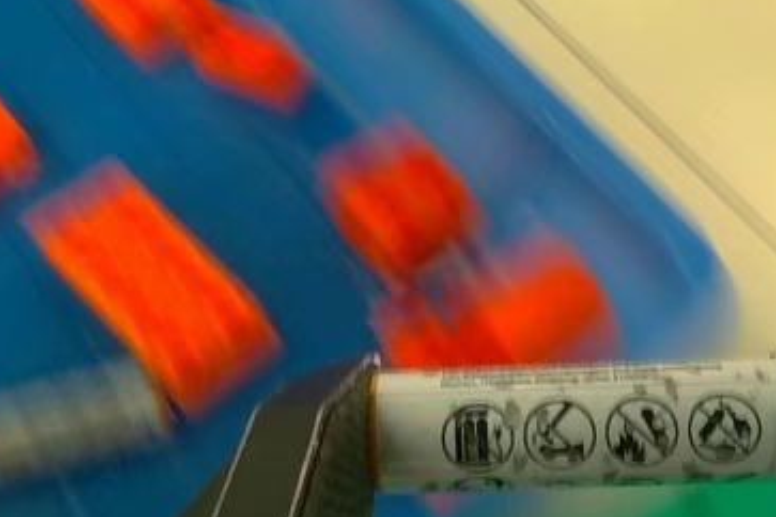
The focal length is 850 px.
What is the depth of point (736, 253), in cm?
27.0
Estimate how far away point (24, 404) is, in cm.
21.4
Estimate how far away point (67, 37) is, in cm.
27.0
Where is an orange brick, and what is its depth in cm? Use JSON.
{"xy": [187, 319], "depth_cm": 22.8}
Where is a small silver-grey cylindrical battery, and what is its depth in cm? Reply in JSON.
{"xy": [48, 426], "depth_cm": 21.2}
